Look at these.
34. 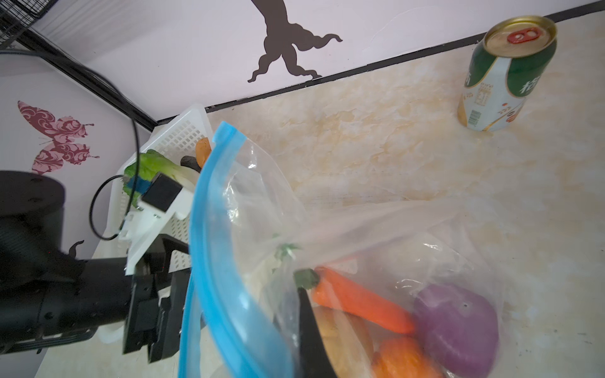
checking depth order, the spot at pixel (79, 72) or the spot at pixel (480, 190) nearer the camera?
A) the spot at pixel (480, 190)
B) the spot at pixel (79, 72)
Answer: A) the spot at pixel (480, 190)
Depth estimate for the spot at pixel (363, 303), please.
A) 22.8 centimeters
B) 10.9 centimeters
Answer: A) 22.8 centimeters
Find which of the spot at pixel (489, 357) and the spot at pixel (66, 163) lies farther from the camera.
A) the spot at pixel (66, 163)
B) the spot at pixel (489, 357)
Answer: A) the spot at pixel (66, 163)
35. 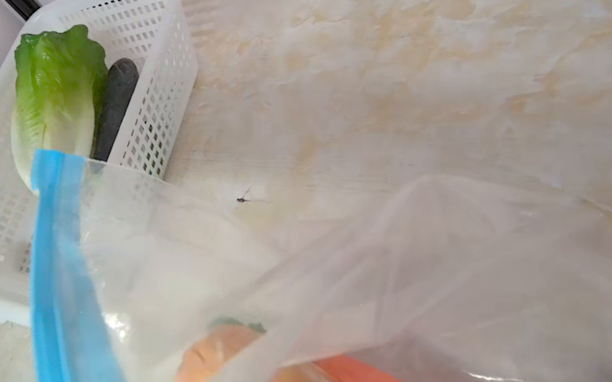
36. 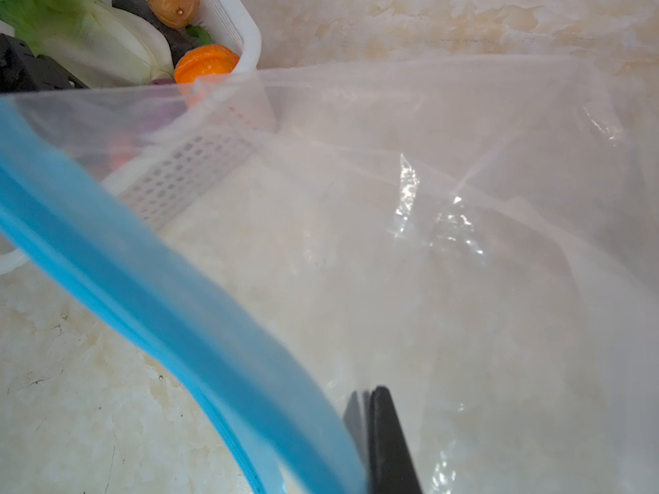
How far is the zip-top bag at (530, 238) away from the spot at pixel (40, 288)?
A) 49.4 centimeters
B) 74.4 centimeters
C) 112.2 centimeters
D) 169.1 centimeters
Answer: A) 49.4 centimeters
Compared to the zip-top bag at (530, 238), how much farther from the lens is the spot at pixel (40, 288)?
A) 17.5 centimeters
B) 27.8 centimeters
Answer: A) 17.5 centimeters
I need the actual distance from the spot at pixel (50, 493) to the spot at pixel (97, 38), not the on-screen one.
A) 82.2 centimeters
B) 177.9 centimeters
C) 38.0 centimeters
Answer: C) 38.0 centimeters
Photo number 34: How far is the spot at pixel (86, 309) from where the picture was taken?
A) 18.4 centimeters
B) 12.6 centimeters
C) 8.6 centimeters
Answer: A) 18.4 centimeters
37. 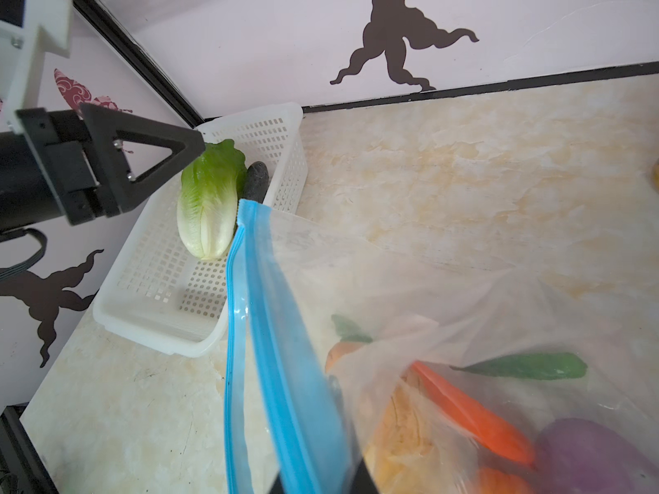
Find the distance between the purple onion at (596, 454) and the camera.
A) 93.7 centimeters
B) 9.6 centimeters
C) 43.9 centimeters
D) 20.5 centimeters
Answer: D) 20.5 centimeters
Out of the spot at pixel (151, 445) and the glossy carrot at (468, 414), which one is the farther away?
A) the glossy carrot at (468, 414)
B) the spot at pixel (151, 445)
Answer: B) the spot at pixel (151, 445)
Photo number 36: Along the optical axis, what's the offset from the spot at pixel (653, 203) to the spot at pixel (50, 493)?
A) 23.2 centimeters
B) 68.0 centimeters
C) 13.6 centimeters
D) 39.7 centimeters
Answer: C) 13.6 centimeters
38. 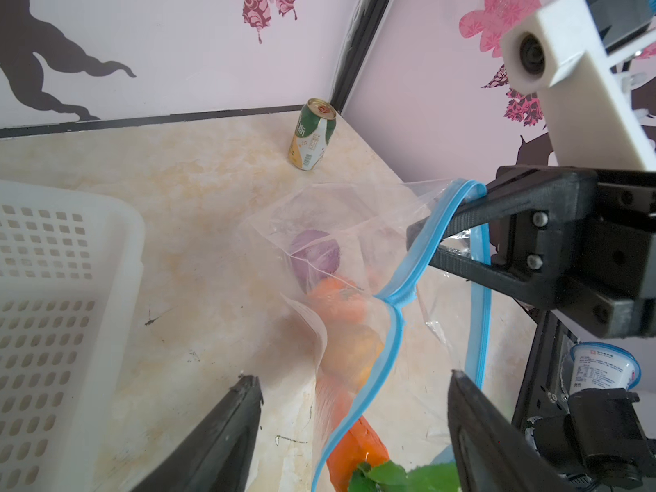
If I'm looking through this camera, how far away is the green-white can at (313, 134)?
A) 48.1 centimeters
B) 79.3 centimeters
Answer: A) 48.1 centimeters
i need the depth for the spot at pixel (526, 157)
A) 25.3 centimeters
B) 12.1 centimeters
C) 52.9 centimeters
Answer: C) 52.9 centimeters
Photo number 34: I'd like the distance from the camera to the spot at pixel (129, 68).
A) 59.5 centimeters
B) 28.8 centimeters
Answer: A) 59.5 centimeters
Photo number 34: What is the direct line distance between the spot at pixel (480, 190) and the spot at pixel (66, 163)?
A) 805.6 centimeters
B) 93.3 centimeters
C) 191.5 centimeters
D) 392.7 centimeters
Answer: B) 93.3 centimeters
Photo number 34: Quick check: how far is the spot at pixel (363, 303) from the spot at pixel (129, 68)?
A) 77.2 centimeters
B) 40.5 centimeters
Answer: A) 77.2 centimeters
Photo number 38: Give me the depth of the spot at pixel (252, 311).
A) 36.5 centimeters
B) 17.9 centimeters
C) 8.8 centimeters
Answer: A) 36.5 centimeters
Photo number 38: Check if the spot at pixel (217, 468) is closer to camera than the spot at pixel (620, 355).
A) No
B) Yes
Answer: B) Yes
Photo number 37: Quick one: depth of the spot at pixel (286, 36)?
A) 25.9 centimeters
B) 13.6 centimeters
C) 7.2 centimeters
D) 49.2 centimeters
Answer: D) 49.2 centimeters
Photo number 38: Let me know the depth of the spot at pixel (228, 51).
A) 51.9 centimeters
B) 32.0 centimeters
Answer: A) 51.9 centimeters
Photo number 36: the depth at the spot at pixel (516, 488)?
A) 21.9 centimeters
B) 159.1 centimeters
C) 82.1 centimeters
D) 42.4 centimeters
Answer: A) 21.9 centimeters
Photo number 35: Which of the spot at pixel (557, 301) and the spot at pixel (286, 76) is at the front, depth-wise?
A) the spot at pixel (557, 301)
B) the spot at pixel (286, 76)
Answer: A) the spot at pixel (557, 301)
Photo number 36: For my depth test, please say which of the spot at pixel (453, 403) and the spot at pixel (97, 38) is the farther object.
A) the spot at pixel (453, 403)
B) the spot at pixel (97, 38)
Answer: B) the spot at pixel (97, 38)
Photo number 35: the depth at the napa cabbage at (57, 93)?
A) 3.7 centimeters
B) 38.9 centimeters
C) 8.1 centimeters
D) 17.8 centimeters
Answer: B) 38.9 centimeters
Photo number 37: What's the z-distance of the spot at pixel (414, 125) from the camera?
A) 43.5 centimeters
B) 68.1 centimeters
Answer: A) 43.5 centimeters
